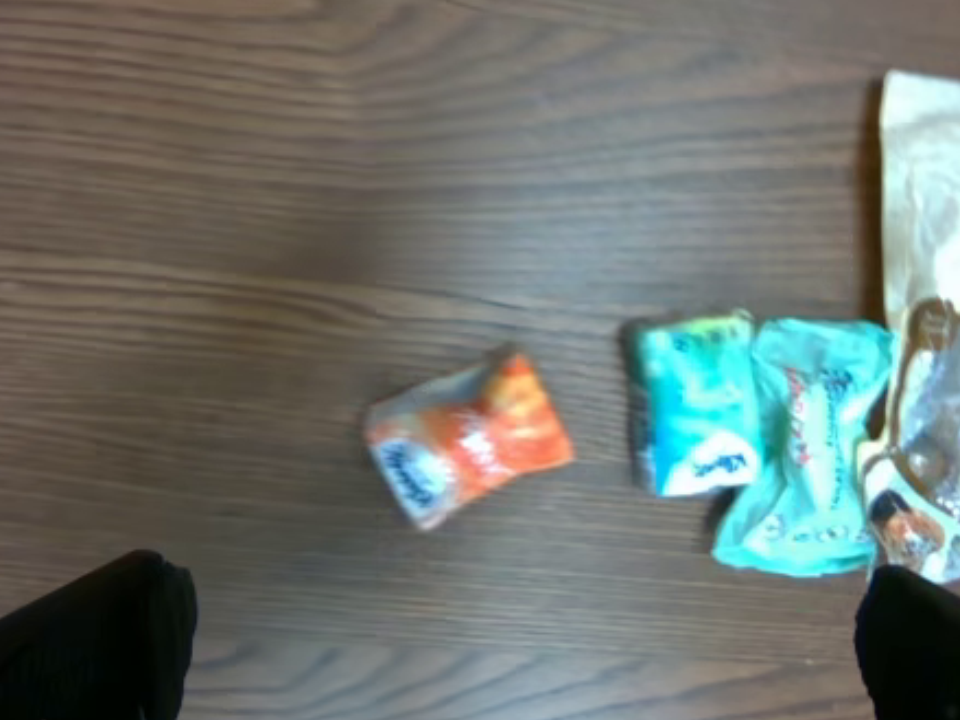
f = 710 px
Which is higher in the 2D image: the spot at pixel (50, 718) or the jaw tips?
In the 2D image, the jaw tips appear higher than the spot at pixel (50, 718).
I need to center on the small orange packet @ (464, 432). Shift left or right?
Left.
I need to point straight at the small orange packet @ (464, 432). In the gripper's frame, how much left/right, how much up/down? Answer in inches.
The gripper should go 0.8 inches to the left and 3.3 inches down.
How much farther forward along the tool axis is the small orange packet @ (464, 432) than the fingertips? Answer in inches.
6.6 inches from the fingertips.
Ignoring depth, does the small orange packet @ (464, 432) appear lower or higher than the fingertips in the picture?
The small orange packet @ (464, 432) is higher in the picture.
